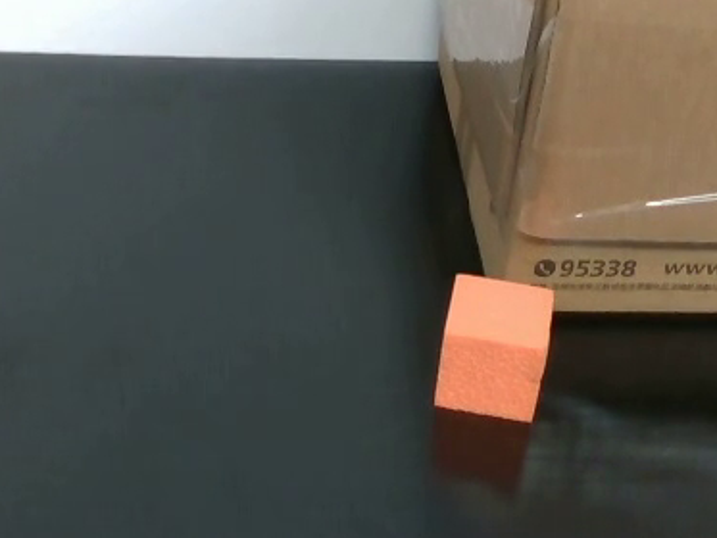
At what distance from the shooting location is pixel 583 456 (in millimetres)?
418

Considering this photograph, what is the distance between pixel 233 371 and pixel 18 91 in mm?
241

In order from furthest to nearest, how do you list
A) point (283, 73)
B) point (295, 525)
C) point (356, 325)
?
point (283, 73)
point (356, 325)
point (295, 525)

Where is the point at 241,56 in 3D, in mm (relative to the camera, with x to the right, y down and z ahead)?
(-65, -117, 645)

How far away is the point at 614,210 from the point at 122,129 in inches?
10.14

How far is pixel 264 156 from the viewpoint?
56.5cm

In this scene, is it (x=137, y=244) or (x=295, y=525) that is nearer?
(x=295, y=525)

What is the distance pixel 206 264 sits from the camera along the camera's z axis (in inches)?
19.49

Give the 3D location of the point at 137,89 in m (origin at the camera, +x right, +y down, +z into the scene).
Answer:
(-0.115, -0.094, 0.609)

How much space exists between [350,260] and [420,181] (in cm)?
7.2

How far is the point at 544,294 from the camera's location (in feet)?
1.42

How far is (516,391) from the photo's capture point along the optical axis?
0.42 m

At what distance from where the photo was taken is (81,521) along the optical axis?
14.96 inches

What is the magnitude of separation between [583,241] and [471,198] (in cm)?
8.9

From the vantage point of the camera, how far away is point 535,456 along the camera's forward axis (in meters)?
0.42

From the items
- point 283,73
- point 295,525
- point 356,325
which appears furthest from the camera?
point 283,73

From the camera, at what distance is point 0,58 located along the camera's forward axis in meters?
0.63

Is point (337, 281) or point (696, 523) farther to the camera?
point (337, 281)

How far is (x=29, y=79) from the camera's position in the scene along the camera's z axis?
0.61m

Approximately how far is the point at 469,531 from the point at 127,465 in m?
0.12

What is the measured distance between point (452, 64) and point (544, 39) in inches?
7.52

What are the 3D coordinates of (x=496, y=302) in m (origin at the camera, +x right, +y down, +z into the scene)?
(0.051, 0.012, 0.427)

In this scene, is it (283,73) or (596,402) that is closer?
(596,402)
